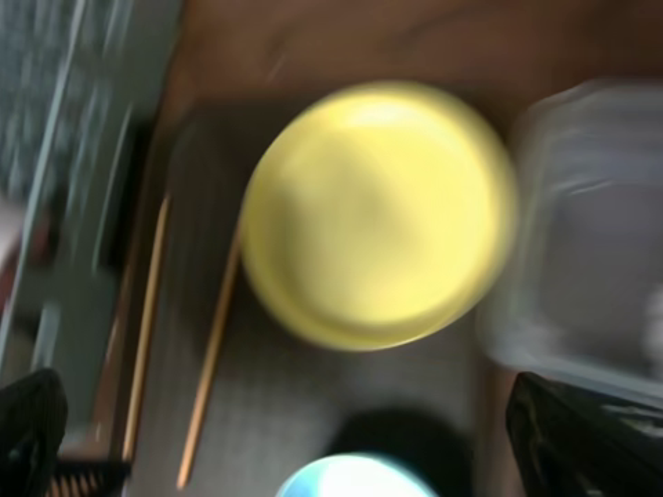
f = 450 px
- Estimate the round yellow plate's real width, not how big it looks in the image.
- 20.9 centimetres
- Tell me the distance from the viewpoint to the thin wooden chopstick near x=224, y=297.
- 37.8 centimetres
